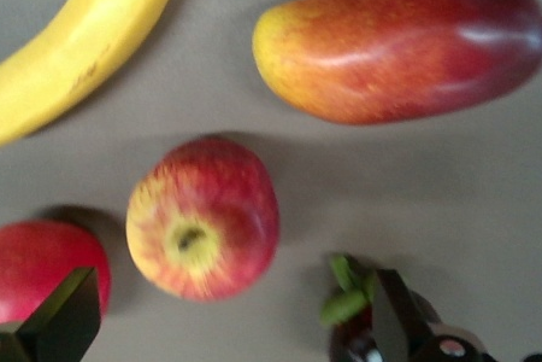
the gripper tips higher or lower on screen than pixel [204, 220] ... lower
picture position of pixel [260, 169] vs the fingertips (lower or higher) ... higher
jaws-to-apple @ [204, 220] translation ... left 2cm / up 2cm / forward 4cm
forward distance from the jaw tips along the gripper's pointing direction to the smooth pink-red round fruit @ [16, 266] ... 6cm
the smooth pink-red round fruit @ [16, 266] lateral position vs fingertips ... left 11cm
